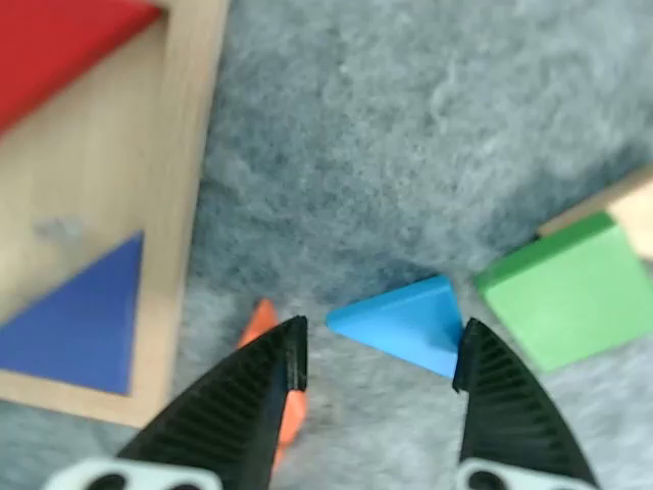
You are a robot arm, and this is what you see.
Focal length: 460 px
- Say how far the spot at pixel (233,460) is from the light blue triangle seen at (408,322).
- The estimated distance from the light blue triangle seen at (408,322) to the spot at pixel (233,460) is 5.5 cm.
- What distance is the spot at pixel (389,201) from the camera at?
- From where the picture was taken, the spot at pixel (389,201) is about 12.1 cm away.
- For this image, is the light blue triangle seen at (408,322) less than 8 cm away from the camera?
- No.
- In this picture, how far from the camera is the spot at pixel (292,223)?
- Along the camera's viewing axis, the spot at pixel (292,223) is 12.3 cm out.
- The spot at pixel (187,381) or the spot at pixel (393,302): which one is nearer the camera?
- Of the spot at pixel (187,381) and the spot at pixel (393,302), the camera is closer to the spot at pixel (393,302).
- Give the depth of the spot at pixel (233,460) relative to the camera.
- Relative to the camera, the spot at pixel (233,460) sits at a depth of 7.9 cm.
